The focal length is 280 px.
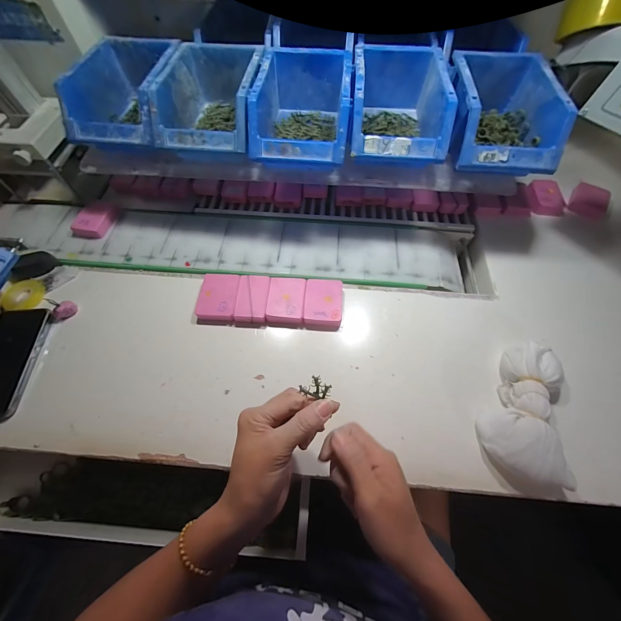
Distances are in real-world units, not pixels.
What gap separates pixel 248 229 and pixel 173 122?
6.76 inches

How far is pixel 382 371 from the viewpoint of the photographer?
37.2cm

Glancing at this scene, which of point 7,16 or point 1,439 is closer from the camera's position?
point 1,439

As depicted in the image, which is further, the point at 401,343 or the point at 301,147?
the point at 401,343

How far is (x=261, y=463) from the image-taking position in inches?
8.94

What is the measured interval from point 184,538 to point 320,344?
0.243m

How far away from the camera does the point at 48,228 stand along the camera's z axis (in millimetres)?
462

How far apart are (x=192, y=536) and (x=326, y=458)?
12.7 centimetres

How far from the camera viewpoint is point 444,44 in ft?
1.380

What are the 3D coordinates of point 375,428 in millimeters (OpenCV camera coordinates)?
(78, 141, 336)

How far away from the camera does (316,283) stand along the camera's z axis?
1.355ft

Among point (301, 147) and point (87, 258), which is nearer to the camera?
point (301, 147)

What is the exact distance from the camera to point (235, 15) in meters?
0.517

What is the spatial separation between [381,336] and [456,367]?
4.19 inches

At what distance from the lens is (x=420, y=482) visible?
0.311 meters

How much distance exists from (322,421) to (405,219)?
1.299 feet

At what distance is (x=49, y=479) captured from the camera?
1.297 ft

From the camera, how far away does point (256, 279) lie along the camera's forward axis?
415 mm

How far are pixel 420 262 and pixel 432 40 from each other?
338 mm

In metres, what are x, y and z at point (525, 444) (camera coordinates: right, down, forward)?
(0.226, 0.142, 0.296)

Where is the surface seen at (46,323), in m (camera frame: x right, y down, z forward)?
(-0.363, 0.018, 0.386)
